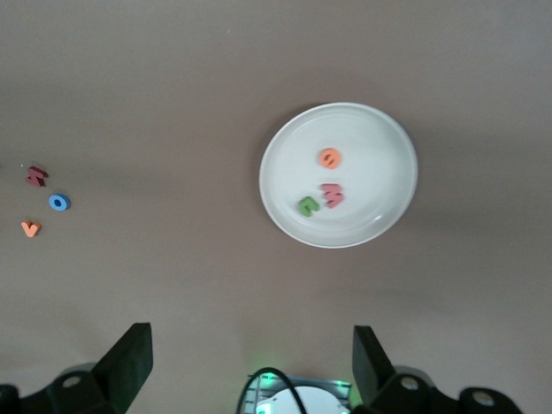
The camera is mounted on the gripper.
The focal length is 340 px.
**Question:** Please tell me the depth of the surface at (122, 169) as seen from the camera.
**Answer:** Approximately 471 mm.

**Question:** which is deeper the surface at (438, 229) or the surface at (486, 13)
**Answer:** The surface at (438, 229).

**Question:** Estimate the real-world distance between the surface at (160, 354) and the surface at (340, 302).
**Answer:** Approximately 348 mm.

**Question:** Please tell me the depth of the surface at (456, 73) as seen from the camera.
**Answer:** Approximately 395 mm.

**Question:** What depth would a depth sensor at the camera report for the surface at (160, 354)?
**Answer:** Approximately 631 mm.

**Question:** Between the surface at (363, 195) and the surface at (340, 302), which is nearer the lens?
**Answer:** The surface at (363, 195).

